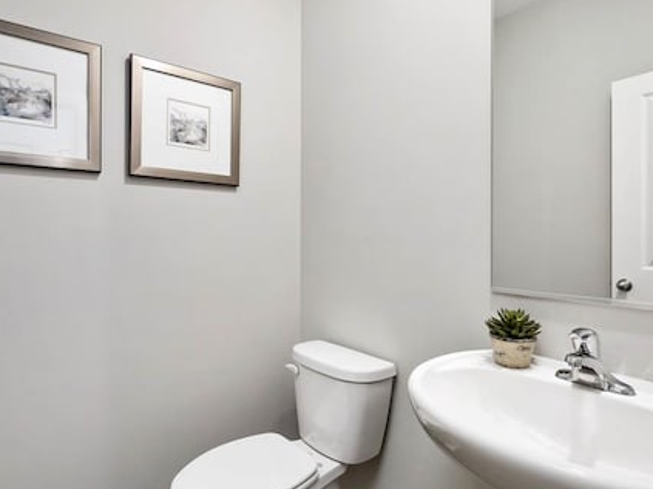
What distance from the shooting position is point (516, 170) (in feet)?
3.77

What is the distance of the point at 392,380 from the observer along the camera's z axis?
1.44 metres

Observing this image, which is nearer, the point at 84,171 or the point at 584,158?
the point at 584,158

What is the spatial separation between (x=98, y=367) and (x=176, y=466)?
19.8 inches

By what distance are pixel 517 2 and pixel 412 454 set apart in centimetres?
140

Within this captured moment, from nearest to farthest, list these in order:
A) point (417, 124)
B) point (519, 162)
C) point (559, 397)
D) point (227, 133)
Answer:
point (559, 397) < point (519, 162) < point (417, 124) < point (227, 133)

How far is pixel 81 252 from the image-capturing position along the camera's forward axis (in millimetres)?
1286

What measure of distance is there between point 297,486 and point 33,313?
3.11 feet

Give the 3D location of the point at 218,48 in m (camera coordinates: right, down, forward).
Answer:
(-0.43, -0.77, 1.58)

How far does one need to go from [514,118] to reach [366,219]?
595mm

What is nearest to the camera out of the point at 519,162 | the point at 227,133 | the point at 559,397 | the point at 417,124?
the point at 559,397

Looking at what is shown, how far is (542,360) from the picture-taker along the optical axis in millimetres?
1058

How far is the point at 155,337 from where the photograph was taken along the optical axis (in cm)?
144

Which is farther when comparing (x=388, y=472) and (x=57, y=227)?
(x=388, y=472)

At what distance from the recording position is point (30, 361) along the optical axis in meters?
1.20

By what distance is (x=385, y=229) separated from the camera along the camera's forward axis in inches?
57.7

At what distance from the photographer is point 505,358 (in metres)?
1.02

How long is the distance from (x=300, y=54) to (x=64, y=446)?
5.80 ft

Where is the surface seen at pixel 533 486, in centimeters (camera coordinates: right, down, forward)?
(30, 35, 60)

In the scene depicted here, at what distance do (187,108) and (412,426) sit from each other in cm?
139

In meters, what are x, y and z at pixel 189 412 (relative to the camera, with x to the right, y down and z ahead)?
(-0.53, 0.65, 1.53)

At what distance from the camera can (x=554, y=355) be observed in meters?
1.06
